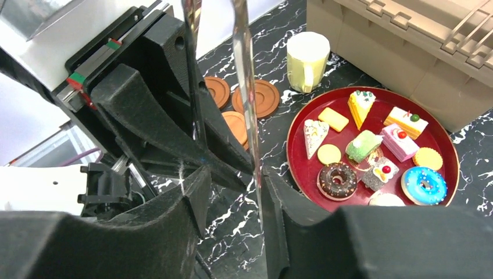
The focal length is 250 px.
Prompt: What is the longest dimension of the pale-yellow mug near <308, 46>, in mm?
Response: 127

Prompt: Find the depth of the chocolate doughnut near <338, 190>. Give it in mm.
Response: 433

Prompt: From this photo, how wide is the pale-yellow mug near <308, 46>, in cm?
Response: 7.5

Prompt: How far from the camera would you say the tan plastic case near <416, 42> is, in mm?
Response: 404

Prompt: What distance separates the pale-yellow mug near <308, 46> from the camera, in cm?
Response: 49.8

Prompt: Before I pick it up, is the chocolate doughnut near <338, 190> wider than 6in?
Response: no

